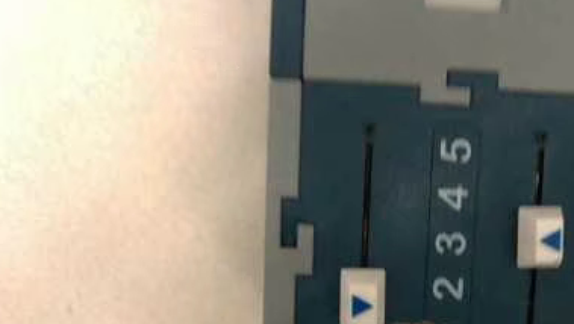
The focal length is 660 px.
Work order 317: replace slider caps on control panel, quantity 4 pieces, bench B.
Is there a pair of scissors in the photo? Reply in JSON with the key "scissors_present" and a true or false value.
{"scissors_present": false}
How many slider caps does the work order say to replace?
The work order says to replace 4 pieces.
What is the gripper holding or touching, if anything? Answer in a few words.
Nothing visible; no gripper in view.
How far off is point column 229, row 118 from whoever took this picture in mm?
297 millimetres
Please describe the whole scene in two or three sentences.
A dark blue and grey panel with sliding controls fills the right side of the photo, with white numbers printed sideways between two black slots. Each of the two slots has a pale slider marked with a blue triangle. The left side is a plain, pale surface.
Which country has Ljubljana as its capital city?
Ljubljana is the capital of Slovenia.
Would you say point column 171, row 317 is behind the slider panel at pixel column 442, row 232, depth-wise, from the camera's view? True or false?
true
